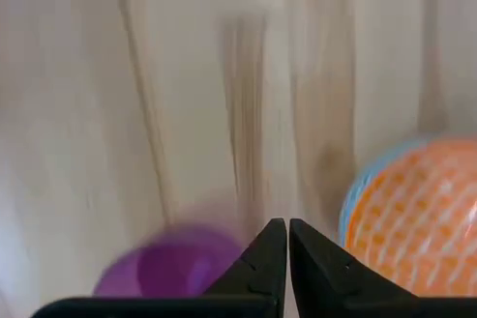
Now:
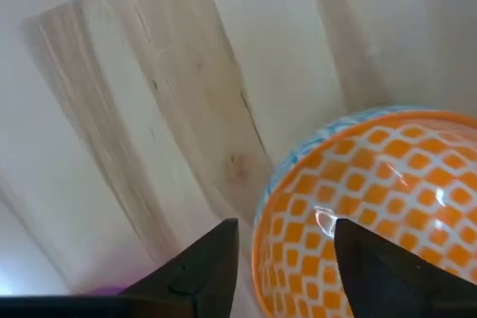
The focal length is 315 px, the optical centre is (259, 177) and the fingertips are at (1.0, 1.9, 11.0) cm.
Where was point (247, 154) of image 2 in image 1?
[339, 150]
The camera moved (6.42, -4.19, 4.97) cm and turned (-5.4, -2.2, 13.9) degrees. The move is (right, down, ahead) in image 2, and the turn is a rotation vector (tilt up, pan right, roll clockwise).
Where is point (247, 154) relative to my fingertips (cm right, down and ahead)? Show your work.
Same point in image 1: (339, 150)
Lens distortion: small
Corrected for the turn = (339, 150) rotated by (5.4, 2.2, -13.9) degrees = (341, 99)
Parallax in x = 341 - 247 = 94 px
Pixels from centre = 341 - 259 = 82 px
Depth = (focal length · move right - pixels from centre · move ahead) / parallax = (315 · 6.42 - 82 · 4.97) / 94 = (2022.3 - 407.54) / 94 = 1614.76 / 94 = 17.2 cm
Right of the camera = (x - centre x) · depth / focal length = (247 - 259) · 17.2 / 315 = -0.7 cm
Down from the camera = (y - centre y) · depth / focal length = (154 - 177) · 17.2 / 315 = -1.3 cm
Offset = (right, down, depth) - fingertips = (-0.7, -1.3, 17.2) - (1.0, 1.9, 11.0) = (-1.7, -3.2, 6.2) cm
If I closed now, would that point be between the fingertips? no
